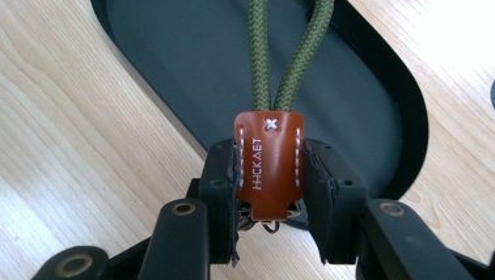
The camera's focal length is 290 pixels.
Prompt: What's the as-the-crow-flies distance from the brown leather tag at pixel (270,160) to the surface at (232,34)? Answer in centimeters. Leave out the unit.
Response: 18.2

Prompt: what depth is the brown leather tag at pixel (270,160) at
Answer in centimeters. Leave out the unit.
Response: 8.4

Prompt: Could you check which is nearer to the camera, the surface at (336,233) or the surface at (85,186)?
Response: surface at (336,233)

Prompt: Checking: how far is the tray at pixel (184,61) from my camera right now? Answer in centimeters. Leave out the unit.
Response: 23.4

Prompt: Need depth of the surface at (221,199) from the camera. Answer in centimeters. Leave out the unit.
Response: 7.3

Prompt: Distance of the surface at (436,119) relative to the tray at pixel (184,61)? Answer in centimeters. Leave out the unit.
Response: 21.6

